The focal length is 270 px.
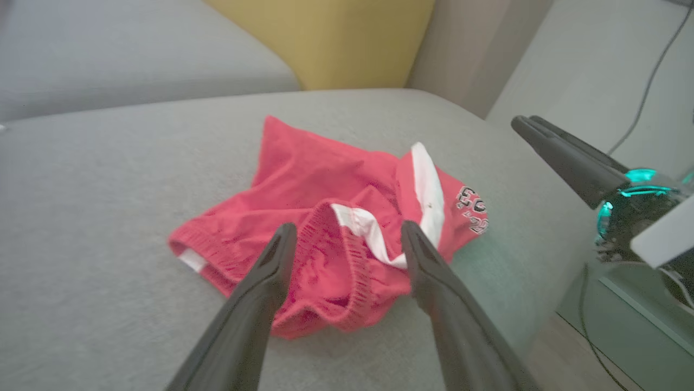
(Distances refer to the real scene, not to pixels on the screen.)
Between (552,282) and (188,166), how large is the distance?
429 millimetres

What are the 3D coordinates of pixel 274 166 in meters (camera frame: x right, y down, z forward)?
(-0.060, -0.034, 0.219)

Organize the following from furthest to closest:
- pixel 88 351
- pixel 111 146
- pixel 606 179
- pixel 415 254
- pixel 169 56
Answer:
pixel 169 56, pixel 111 146, pixel 606 179, pixel 88 351, pixel 415 254

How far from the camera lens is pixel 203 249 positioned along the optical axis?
0.176 m

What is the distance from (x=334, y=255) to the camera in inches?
7.72

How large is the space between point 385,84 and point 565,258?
61.5 centimetres

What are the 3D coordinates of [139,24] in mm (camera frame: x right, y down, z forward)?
(-465, -410, 564)

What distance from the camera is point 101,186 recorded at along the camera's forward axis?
0.722 ft

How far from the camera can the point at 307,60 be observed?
0.667 m

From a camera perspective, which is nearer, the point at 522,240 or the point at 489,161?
the point at 522,240

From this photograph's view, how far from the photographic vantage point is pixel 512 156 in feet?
1.679

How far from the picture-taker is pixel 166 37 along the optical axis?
1.804ft

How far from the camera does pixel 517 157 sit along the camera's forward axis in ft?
1.676

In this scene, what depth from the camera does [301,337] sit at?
0.185 metres

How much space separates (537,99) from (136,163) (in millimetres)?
990

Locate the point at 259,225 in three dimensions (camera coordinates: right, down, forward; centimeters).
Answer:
(-6.6, 1.4, 20.1)

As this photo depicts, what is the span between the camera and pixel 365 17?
0.584m

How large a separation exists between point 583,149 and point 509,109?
30.34 inches

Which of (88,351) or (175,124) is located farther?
(175,124)

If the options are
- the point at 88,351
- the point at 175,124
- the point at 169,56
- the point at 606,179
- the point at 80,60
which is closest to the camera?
the point at 88,351

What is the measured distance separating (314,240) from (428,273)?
0.129m

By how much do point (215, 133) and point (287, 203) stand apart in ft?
0.555

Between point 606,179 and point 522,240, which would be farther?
point 522,240
